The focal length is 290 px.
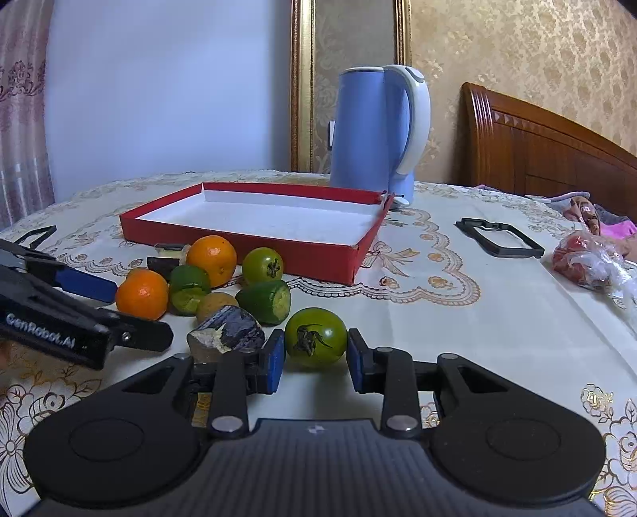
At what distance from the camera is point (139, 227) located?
32.1 centimetres

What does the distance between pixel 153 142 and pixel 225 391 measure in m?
1.244

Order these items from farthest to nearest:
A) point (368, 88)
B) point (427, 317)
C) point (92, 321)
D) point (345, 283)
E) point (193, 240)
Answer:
point (368, 88), point (193, 240), point (345, 283), point (427, 317), point (92, 321)

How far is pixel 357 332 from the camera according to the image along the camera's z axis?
0.434 feet

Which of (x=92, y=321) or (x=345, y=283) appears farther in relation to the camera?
(x=345, y=283)

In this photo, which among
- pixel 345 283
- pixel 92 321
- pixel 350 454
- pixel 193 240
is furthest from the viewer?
pixel 193 240

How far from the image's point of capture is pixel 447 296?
0.767 ft

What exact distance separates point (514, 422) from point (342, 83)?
49.8 cm

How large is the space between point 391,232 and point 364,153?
5.90 inches

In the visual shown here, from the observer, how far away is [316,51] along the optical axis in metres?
0.822

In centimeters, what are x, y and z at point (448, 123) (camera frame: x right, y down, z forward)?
(51.7, -54.0, 96.9)

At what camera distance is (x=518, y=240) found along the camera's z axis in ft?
1.132

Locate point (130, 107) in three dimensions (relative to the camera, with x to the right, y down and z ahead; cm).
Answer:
(-75.8, -64.7, 93.0)

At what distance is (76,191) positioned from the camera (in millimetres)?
1058

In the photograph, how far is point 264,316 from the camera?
194mm

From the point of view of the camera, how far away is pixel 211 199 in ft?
1.607

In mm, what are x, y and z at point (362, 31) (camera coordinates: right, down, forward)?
(167, -807, 787)

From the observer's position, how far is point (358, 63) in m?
0.840

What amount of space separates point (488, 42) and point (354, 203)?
3.704ft

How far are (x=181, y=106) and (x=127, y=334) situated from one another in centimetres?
113.2

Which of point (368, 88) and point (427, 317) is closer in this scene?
point (427, 317)

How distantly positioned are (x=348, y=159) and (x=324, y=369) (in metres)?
0.367

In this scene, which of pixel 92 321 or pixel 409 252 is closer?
pixel 92 321
